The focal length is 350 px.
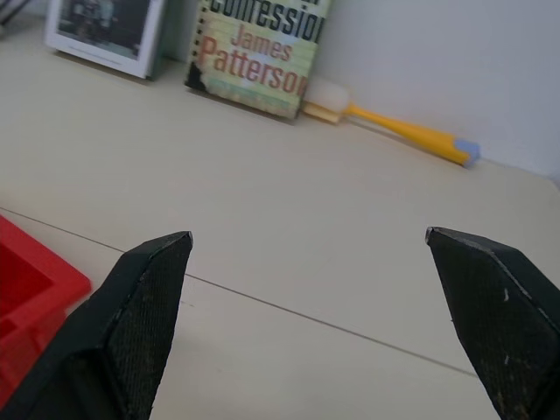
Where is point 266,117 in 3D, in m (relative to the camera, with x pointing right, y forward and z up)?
(-0.013, 0.517, 0.135)

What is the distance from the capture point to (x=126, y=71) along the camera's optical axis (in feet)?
1.631

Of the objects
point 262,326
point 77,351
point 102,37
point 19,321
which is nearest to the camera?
point 77,351

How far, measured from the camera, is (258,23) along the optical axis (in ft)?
1.572

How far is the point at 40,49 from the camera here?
0.528 m

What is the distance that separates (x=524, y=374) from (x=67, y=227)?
0.289 m

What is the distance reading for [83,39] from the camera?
0.493 metres

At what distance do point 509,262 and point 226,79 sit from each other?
1.619ft

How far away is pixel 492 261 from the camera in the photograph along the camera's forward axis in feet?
0.240

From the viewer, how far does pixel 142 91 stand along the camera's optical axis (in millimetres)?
495

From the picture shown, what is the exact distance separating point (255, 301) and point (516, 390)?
0.655 ft

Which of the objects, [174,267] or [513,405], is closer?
[513,405]

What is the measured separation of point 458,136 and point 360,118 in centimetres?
15.6

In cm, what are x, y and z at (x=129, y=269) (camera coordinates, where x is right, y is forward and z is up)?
(-3.0, 7.2, -1.2)

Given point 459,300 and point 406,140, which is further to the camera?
point 406,140

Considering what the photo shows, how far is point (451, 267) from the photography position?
0.091 meters

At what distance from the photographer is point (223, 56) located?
498 mm

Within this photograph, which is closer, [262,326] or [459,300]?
[459,300]

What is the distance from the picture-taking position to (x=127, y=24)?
0.486 m

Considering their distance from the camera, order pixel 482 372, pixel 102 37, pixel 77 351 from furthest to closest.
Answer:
pixel 102 37, pixel 482 372, pixel 77 351

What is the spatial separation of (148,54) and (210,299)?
394mm

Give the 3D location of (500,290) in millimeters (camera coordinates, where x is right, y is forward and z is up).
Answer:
(45, 70, -16)

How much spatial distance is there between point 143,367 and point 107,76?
53.6cm
